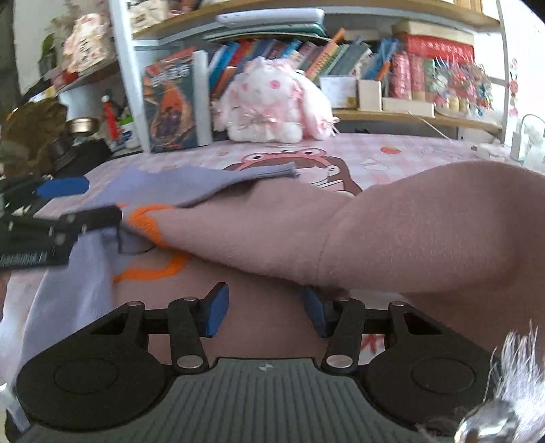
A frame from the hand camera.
Query: Where in the image can you see an upright book?
Result: column 174, row 106
Query: Depth reading at the pink-and-white plush rabbit?
Result: 441mm
Query: Looking at this photo, what's the depth of the spot at column 323, row 255?
Result: 132mm
Query: What's the depth of the spot at column 181, row 341 in this frame?
Result: 64mm
